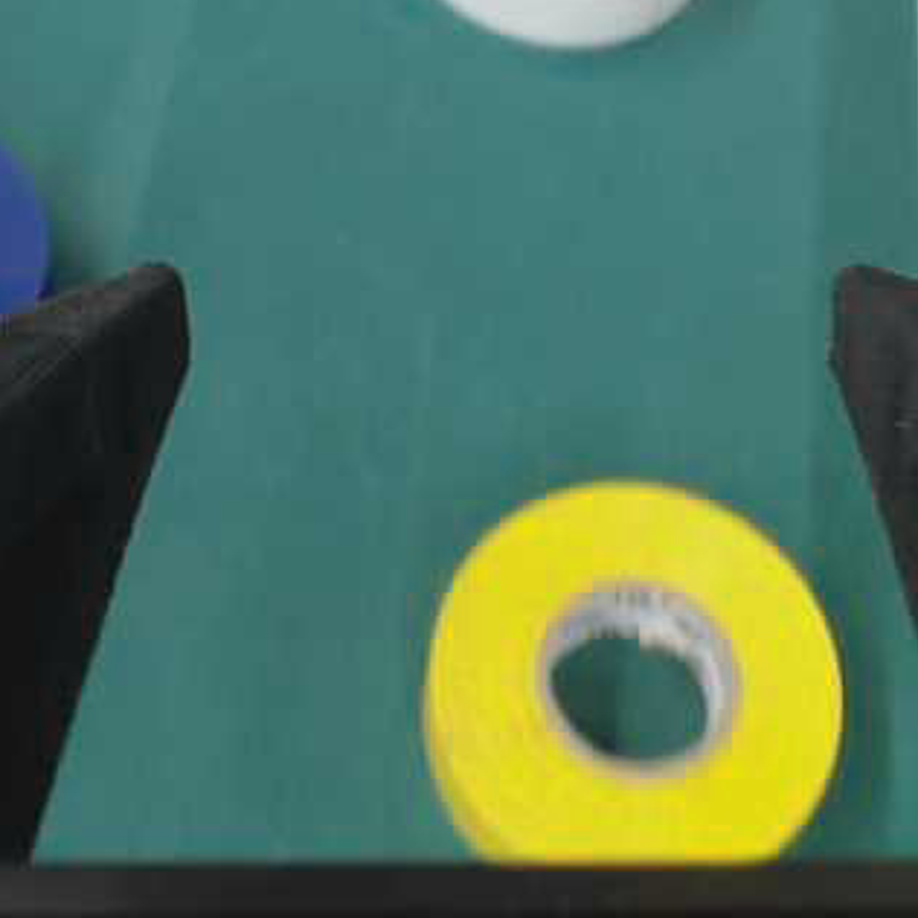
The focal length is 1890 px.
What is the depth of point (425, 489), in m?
0.36
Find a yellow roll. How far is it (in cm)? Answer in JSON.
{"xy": [637, 675], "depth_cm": 34.4}
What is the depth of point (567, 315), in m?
0.39
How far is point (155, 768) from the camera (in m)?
0.33
